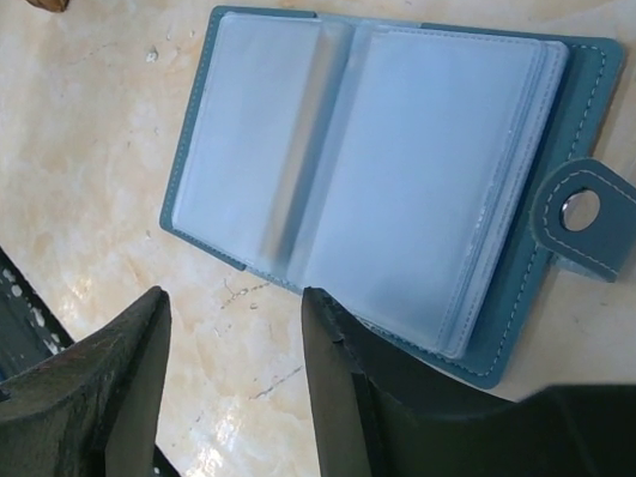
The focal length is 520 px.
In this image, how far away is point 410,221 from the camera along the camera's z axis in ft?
0.558

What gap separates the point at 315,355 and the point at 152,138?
0.168 m

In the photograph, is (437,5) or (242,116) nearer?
(437,5)

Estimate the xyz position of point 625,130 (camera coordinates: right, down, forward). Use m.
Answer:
(0.081, -0.029, 0.147)

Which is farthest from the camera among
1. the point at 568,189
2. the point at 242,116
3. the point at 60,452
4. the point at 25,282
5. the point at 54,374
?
the point at 25,282

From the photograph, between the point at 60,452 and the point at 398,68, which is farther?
the point at 398,68

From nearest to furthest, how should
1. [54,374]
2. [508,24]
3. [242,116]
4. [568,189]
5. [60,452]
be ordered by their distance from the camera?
[60,452] → [54,374] → [568,189] → [508,24] → [242,116]

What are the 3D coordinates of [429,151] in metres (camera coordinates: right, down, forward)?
(0.034, -0.027, 0.167)

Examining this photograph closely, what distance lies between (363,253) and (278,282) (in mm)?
40

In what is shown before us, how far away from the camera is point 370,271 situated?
0.580 feet

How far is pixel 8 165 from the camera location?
32.9 centimetres

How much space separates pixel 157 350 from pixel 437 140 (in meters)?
0.104

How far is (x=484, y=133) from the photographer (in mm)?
156

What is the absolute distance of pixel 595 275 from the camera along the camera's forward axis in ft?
0.484

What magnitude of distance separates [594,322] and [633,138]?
50 millimetres

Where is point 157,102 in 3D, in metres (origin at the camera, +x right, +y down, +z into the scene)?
(-0.079, -0.067, 0.247)

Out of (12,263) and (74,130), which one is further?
(12,263)

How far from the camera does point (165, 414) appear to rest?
0.242m

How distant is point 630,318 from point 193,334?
164 millimetres

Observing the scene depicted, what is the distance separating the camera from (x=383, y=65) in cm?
17.7

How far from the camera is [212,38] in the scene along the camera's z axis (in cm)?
22.1

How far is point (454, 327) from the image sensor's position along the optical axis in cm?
16.2

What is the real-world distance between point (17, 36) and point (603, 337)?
0.369 metres
